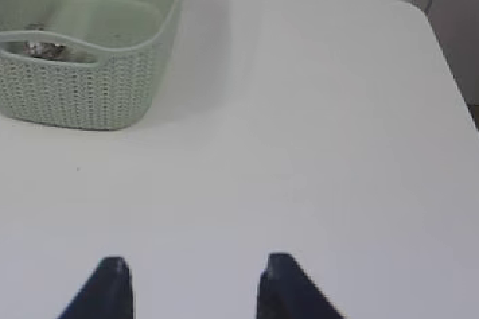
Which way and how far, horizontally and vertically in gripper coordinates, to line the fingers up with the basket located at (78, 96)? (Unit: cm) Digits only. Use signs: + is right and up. (-7.4, -9.6)
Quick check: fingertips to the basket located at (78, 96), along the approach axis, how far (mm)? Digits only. 342
